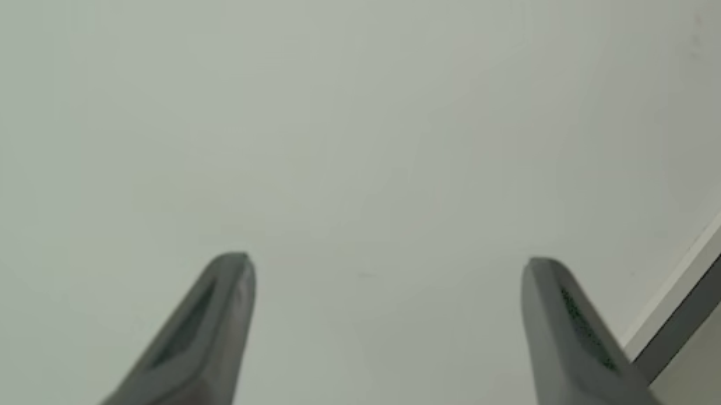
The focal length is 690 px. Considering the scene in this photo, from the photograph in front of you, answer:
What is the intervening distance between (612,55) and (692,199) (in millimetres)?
184

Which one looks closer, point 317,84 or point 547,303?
point 547,303

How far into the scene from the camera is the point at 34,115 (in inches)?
26.53

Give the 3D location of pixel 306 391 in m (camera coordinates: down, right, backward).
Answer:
(0.229, -0.068, -0.824)

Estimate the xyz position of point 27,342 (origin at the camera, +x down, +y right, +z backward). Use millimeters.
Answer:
(164, -390, -805)

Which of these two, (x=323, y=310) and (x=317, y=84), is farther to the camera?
(x=323, y=310)

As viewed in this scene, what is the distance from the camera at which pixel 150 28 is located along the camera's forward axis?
632 mm

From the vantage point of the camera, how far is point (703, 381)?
72.4 cm

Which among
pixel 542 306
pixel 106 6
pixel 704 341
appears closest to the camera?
pixel 542 306

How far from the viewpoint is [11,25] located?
0.634 m

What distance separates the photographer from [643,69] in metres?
0.630

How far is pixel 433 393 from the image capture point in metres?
0.819

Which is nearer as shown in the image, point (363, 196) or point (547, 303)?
point (547, 303)

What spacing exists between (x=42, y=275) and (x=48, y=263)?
20 mm

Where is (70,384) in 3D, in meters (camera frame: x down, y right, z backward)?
(0.221, -0.352, -0.832)

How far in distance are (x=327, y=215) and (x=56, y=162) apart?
27.4 cm

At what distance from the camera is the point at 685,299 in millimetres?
733

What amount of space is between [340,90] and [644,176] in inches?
12.50

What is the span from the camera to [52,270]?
2.485ft

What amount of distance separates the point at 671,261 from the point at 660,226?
0.048 m

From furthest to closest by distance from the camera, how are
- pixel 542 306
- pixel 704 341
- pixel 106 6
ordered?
1. pixel 704 341
2. pixel 106 6
3. pixel 542 306

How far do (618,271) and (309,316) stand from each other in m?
0.346

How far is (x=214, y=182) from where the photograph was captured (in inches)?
27.57
